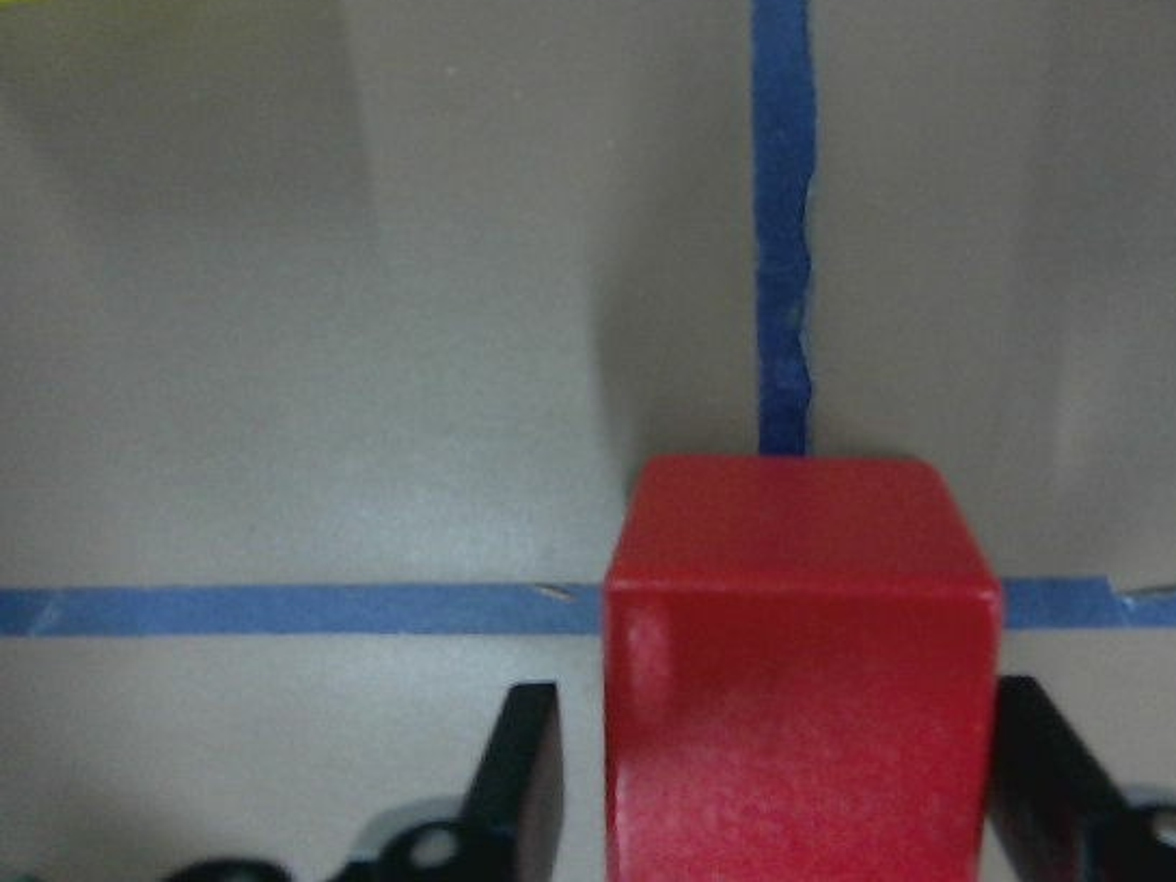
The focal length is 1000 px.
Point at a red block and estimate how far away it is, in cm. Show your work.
Position in the image: (803, 607)
Edge pixels: (607, 669), (993, 669)
Size in pixels = 993 − 607 = 386 px
Real size ≈ 4.8 cm
Depth = focal length × real size / size in pixels = 1000 × 4.8 / 386 = 12.4 cm
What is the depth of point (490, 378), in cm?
16.9
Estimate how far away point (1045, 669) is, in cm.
17.6
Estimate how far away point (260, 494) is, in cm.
17.7
